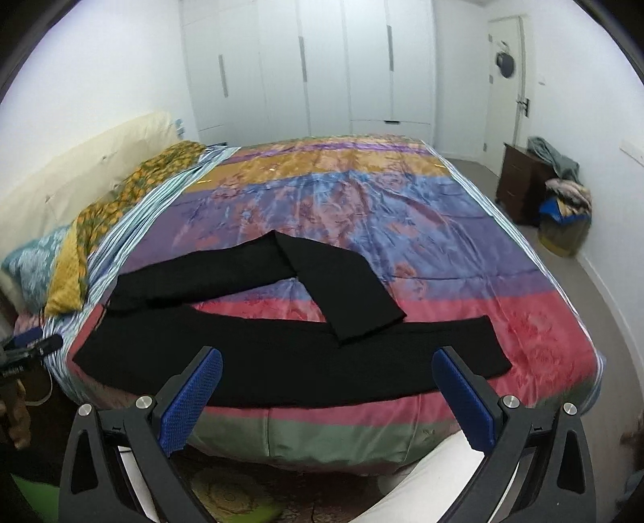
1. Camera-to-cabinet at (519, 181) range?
Close to 133.2 centimeters.
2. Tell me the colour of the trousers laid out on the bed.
The trousers are black.
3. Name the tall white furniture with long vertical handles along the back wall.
A wardrobe
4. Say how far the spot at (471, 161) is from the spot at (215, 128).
About 302.6 centimeters apart.
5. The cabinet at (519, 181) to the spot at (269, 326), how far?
Close to 196.7 centimeters.
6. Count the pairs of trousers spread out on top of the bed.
There is one pair of trousers.
